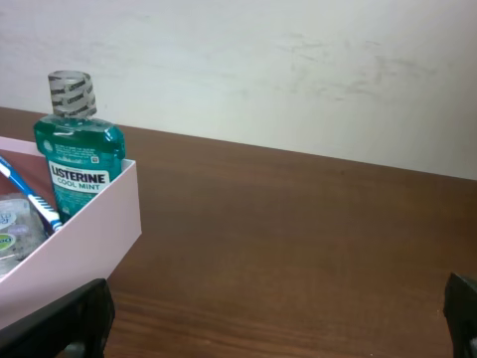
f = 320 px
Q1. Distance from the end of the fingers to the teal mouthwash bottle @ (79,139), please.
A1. 10.0in

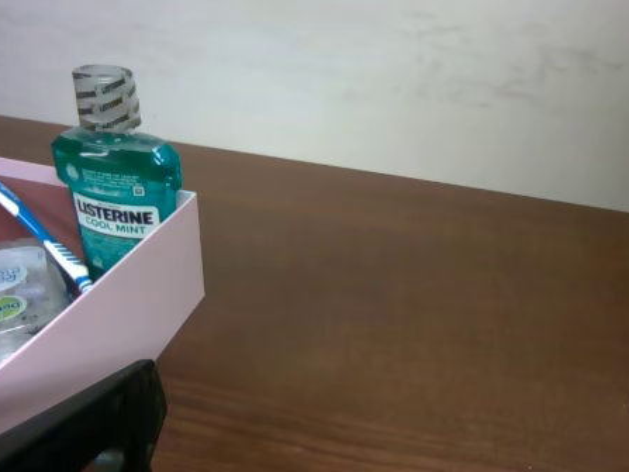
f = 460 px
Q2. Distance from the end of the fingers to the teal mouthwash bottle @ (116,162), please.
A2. 10.0in

